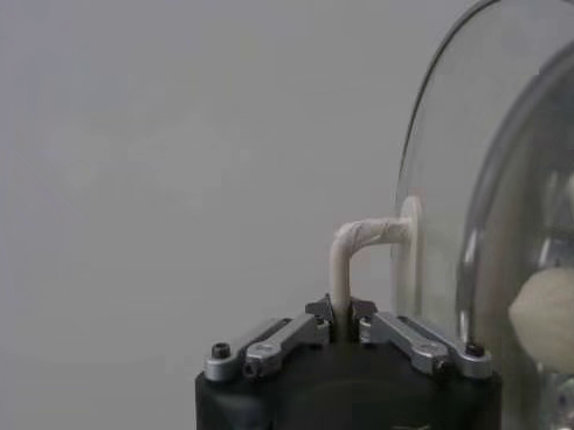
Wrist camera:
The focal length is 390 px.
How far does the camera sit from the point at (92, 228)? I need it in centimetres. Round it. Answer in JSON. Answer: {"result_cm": 56}
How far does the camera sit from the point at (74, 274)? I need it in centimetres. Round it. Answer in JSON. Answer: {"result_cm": 56}
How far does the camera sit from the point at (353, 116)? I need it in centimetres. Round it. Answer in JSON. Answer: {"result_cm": 53}
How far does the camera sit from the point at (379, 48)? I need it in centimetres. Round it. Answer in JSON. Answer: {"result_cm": 53}
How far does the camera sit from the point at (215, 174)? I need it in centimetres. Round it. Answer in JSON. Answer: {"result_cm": 55}
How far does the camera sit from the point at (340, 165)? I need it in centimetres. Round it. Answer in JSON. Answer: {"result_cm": 53}
